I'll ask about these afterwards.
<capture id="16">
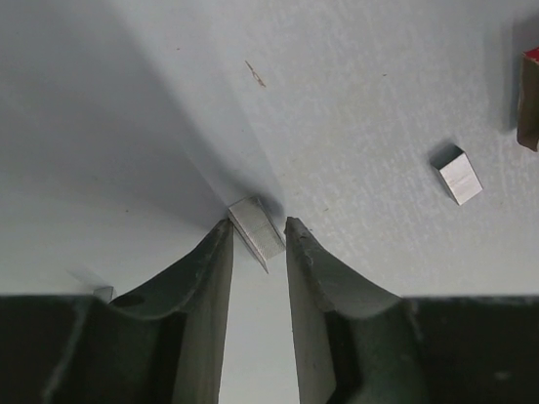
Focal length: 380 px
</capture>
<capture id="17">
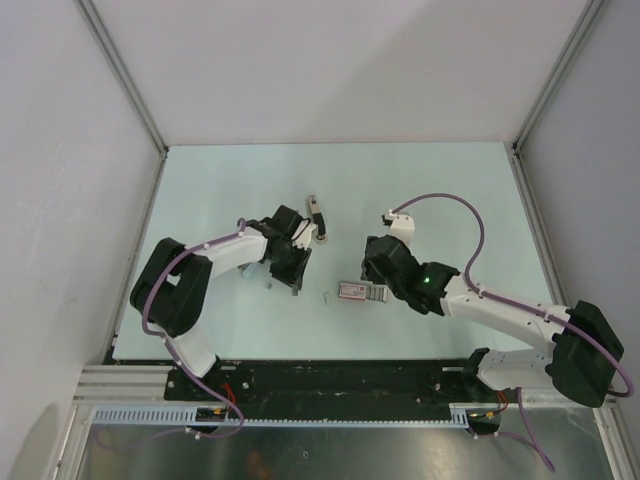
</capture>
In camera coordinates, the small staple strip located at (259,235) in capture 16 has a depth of 14 centimeters.
